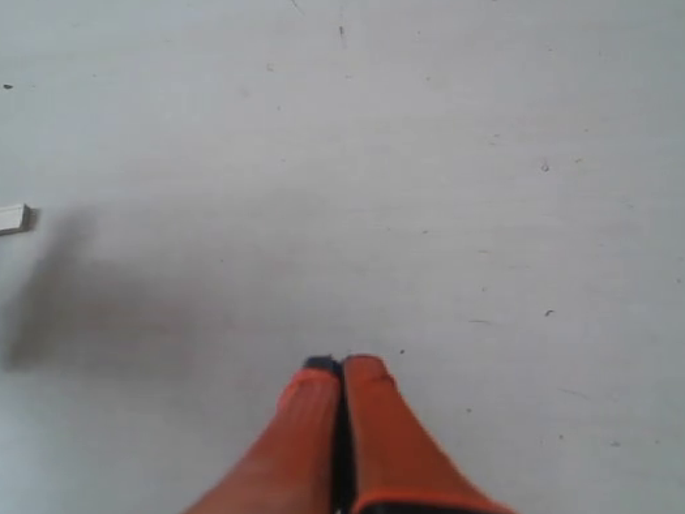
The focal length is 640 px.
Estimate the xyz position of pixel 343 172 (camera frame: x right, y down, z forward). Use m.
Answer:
(0.001, -0.052, 0.396)

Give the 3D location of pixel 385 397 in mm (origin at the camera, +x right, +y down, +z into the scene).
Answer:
(7, 22, 100)

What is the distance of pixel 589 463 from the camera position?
0.966 ft

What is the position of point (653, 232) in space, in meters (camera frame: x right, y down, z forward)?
(0.163, -0.013, 0.338)

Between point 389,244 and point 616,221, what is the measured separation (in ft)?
0.402

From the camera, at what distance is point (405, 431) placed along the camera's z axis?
0.090 meters

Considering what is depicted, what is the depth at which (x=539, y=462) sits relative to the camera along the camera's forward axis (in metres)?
0.298

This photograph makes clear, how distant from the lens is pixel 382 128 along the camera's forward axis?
406mm

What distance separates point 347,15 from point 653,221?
25.4 centimetres

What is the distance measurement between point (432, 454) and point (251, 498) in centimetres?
2.5

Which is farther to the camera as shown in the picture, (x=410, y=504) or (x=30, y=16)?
(x=30, y=16)

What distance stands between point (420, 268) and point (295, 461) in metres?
0.279

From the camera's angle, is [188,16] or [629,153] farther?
[188,16]

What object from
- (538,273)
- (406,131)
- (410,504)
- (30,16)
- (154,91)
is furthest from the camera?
(30,16)

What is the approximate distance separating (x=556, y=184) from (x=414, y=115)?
100 millimetres

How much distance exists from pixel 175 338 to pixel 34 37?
0.311 meters

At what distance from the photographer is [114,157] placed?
0.440m

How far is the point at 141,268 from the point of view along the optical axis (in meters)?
0.393

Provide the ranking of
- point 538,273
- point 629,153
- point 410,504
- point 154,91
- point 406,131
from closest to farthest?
point 410,504 → point 538,273 → point 629,153 → point 406,131 → point 154,91

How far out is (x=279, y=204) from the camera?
394 mm

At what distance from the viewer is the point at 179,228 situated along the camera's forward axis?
1.314 feet

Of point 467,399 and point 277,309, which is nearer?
point 467,399

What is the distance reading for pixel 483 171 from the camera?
0.376 meters
